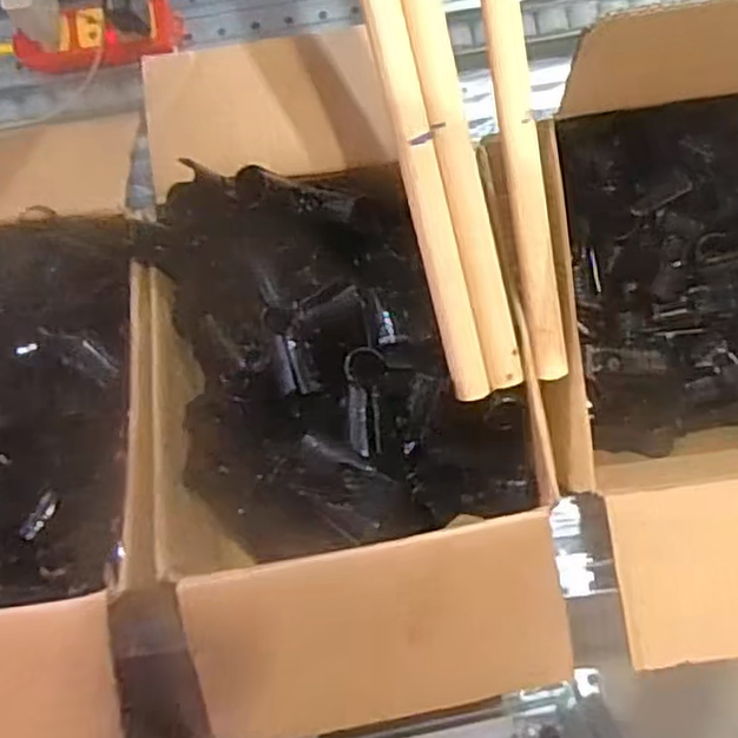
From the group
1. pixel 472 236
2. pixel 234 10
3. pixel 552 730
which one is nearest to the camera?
pixel 472 236

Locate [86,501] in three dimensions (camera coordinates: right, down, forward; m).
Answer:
(-0.227, 0.102, 0.698)

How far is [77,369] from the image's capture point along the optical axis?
64.5 centimetres

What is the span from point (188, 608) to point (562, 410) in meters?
0.310

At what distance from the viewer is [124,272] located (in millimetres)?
673

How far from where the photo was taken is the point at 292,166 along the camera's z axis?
671mm

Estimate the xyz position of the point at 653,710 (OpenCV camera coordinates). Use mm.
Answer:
(294, 344, 854)

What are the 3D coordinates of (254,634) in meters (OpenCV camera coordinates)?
(-0.078, 0.181, 0.601)

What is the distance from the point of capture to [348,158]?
2.211ft

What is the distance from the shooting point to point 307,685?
0.623 m

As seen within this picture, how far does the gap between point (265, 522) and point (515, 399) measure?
0.695 feet

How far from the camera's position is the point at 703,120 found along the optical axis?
1.968ft

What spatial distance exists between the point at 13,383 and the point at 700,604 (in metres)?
0.578

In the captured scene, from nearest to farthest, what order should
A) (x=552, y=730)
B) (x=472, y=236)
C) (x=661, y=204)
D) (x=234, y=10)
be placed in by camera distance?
(x=472, y=236)
(x=661, y=204)
(x=552, y=730)
(x=234, y=10)

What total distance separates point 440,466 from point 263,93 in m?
0.349

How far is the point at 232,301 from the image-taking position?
2.182 ft

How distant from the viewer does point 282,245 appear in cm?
65.1

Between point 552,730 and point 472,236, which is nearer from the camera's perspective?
point 472,236

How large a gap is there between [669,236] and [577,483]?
0.718 feet

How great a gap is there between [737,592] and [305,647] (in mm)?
342

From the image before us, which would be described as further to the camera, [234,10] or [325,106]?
[234,10]

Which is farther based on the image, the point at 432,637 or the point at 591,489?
the point at 591,489

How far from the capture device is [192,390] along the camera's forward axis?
27.73 inches
